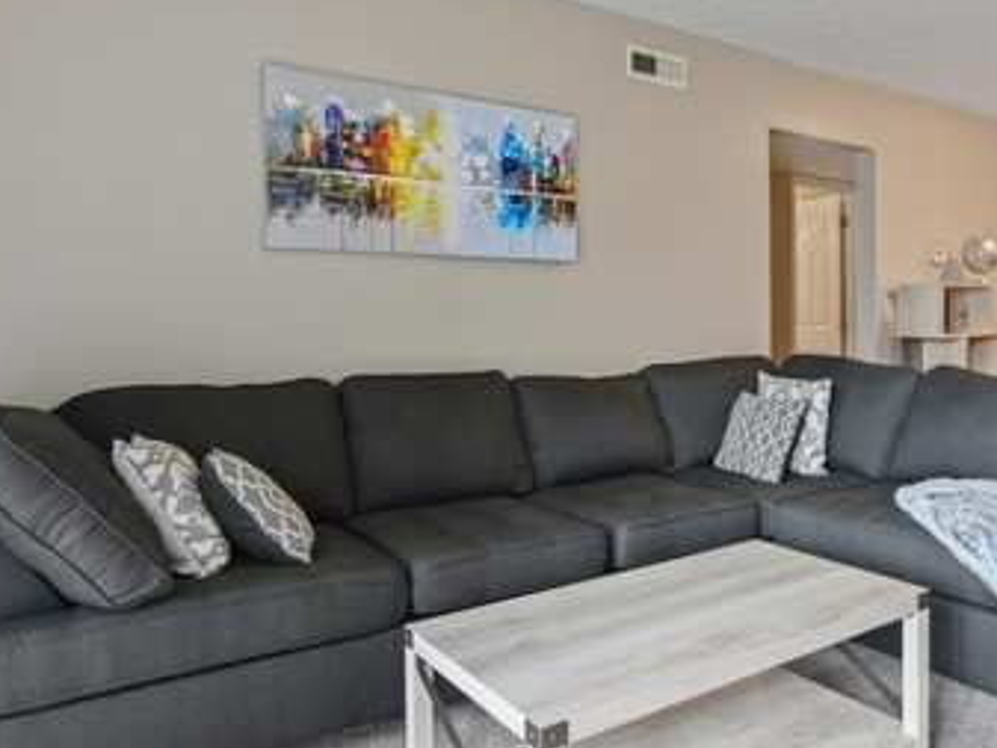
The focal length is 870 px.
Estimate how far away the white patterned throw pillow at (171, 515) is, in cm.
208.2
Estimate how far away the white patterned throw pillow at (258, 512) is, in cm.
220.1
